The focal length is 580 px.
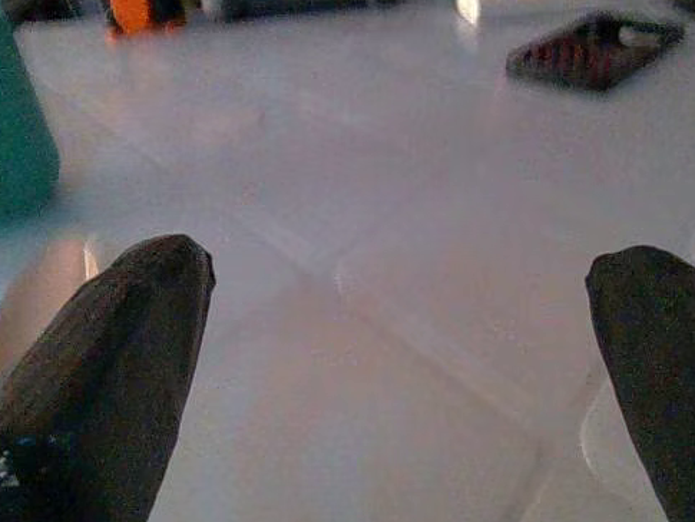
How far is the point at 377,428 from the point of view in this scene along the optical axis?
160mm

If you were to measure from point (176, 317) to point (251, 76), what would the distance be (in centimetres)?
36.9

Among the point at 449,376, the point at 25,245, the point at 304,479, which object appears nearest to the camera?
the point at 304,479

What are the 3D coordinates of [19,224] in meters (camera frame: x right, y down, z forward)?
(-0.157, -0.018, 0.278)

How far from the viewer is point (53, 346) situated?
0.216 ft

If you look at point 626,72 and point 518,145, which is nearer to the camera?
point 518,145

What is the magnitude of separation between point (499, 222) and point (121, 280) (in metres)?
0.18

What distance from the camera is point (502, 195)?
0.25 meters

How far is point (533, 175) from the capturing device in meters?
0.26

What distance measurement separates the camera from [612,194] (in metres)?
0.24

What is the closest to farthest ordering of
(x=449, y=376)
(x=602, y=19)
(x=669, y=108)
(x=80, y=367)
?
(x=80, y=367) → (x=449, y=376) → (x=669, y=108) → (x=602, y=19)

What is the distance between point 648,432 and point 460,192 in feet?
0.60

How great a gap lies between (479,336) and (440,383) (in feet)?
0.08

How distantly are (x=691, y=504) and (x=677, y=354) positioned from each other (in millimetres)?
18

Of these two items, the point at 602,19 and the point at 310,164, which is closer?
the point at 310,164

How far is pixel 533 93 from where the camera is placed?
0.34 m

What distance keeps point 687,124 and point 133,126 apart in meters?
0.32

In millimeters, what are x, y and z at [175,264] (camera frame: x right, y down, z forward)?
(-26, 0, 87)

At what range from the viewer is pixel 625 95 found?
326mm

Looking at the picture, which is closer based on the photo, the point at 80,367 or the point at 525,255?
the point at 80,367

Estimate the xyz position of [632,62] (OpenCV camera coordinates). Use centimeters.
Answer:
(17.6, -12.3, 34.8)

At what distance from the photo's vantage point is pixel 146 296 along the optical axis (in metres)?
0.07

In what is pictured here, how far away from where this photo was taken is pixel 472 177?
0.27 m
